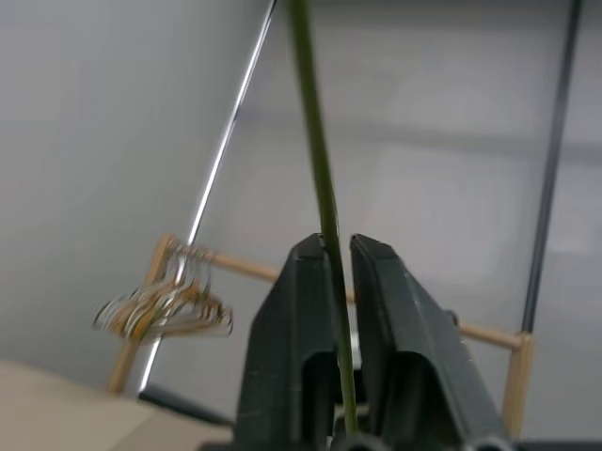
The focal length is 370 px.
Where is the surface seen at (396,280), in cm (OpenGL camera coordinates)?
(1.9, -1.1, -7.5)

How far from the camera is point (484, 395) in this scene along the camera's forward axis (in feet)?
0.199

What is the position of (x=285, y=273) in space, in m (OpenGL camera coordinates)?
(-0.003, -0.010, -0.079)

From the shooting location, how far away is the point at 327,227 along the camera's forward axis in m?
0.091

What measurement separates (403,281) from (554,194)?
121.9 cm

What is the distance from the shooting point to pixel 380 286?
0.074 meters

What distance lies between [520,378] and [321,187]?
0.796 metres

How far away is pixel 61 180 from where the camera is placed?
81.9 centimetres

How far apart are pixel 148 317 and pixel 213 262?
0.194 m

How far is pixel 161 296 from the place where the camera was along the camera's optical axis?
0.718 m

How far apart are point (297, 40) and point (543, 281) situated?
119.1cm

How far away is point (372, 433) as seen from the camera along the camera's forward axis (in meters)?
0.073

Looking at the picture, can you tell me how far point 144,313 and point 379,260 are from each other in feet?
2.271

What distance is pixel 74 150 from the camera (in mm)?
825

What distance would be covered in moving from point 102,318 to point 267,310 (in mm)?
715

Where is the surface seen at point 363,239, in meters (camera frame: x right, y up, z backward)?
(0.015, -0.003, -0.091)

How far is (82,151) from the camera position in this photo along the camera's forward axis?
2.760ft

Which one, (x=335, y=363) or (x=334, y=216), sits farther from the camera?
(x=334, y=216)

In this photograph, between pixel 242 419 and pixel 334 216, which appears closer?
pixel 242 419

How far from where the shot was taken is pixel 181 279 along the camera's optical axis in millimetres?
800
